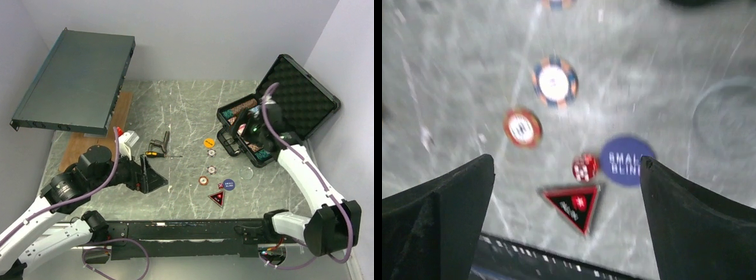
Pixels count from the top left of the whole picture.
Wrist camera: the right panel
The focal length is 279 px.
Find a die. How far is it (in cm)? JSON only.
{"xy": [585, 167], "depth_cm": 24.9}
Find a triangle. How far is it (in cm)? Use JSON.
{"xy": [573, 205], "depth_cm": 27.1}
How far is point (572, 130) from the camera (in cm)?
24.8
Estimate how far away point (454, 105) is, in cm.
28.7
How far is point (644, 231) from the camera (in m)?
0.261
